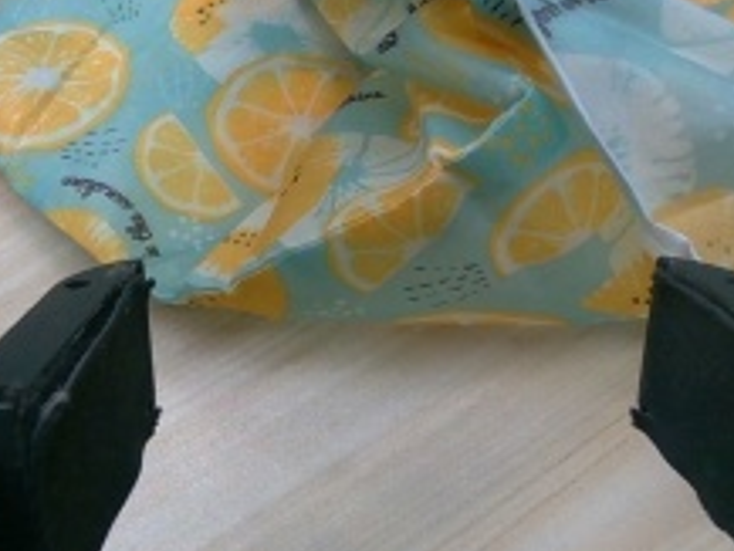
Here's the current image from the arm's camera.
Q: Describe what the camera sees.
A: A crumpled, thin fabric-like item in light blue, yellow and white lies on a pale surface, filling the upper part of the view. Two black gripper jaws stand apart at the left and right edges, with bare surface between them.
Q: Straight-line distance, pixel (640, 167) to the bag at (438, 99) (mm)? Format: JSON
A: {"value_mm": 43}
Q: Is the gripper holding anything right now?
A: No, the jaws are open and empty.
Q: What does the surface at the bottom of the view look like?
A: Pale, with a light wood-like grain
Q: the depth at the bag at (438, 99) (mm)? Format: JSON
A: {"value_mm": 155}
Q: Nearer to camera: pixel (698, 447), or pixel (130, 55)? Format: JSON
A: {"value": "pixel (698, 447)"}
